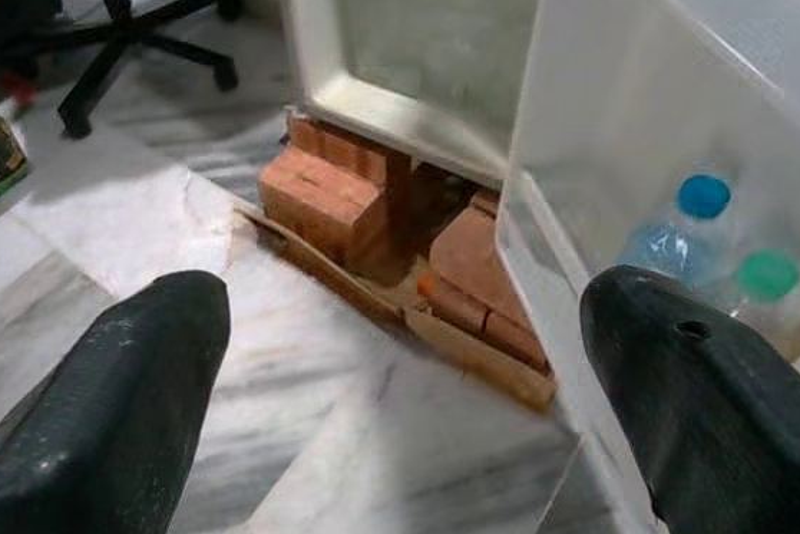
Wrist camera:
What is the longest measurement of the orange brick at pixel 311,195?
About 21.3 cm

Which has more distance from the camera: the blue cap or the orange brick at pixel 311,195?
The orange brick

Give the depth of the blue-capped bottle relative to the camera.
About 40.8 cm

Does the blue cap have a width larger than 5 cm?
No

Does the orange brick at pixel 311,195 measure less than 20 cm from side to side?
Yes

